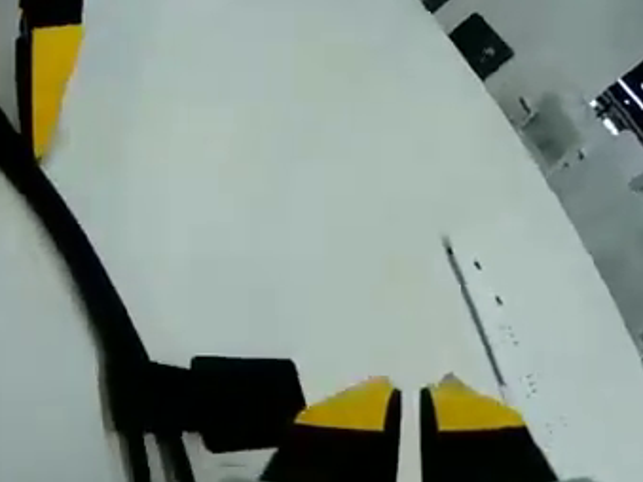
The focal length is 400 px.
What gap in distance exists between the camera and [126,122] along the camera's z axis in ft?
0.56

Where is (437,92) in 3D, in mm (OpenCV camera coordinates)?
(178, -235, 579)

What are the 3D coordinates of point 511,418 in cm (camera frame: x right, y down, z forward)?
(4.2, 4.3, 8.0)

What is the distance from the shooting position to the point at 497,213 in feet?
1.45

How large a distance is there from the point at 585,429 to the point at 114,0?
0.52 meters

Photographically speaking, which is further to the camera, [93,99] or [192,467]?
[93,99]

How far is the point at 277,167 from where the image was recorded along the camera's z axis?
0.751 feet

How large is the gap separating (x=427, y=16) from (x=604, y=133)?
1.46 m

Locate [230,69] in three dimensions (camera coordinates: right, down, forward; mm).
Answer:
(-66, -112, 248)

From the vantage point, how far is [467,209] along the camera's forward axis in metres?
0.38

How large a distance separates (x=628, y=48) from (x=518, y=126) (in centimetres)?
134.9

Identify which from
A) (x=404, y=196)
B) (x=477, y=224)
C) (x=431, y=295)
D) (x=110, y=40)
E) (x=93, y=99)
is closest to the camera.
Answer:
(x=93, y=99)

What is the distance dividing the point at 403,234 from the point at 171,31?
8.43 inches

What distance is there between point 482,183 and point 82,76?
17.50 inches

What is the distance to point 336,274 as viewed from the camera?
0.700 feet

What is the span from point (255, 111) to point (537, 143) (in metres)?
2.43

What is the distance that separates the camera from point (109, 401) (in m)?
0.11

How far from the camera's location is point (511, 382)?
0.844 feet

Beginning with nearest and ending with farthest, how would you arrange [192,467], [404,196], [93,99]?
[192,467], [93,99], [404,196]

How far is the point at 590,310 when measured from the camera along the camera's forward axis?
1.688 ft

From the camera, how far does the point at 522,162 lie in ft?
2.44

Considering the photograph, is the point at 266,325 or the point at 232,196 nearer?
the point at 266,325
